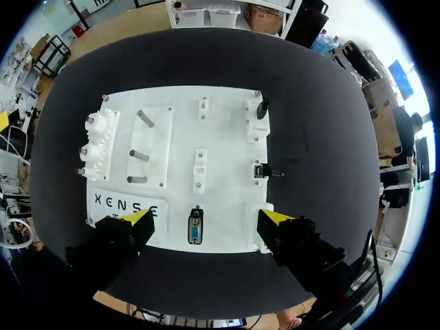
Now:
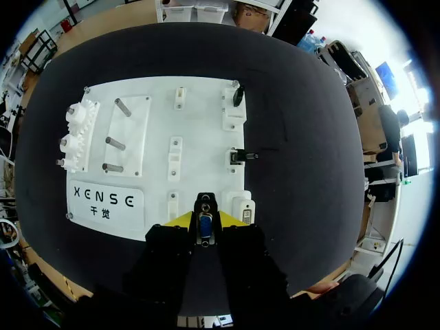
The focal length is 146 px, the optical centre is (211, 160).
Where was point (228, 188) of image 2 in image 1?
[251, 200]
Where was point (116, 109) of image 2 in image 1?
[138, 119]
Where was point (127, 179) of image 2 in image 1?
[151, 189]
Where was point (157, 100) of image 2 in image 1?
[180, 110]
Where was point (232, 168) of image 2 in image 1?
[255, 181]
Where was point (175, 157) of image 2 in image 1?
[200, 170]
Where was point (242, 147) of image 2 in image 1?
[265, 160]
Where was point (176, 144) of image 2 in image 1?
[201, 156]
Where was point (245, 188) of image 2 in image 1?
[268, 201]
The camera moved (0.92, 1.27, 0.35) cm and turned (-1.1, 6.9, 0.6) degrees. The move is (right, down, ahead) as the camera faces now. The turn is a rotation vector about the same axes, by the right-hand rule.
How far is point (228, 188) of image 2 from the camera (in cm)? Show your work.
Match in image 1: (251, 200)
Lens distortion: small
Corrected for the turn = (251, 200) rotated by (1.1, -6.9, -0.6) degrees = (233, 196)
Parallax in y = 196 - 188 = 8 px, too small to triangulate
Depth by eye ~ 19.2 cm
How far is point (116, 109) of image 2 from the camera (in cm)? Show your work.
Match in image 1: (138, 119)
Lens distortion: too large to triangulate
Depth by eye ~ 17.8 cm
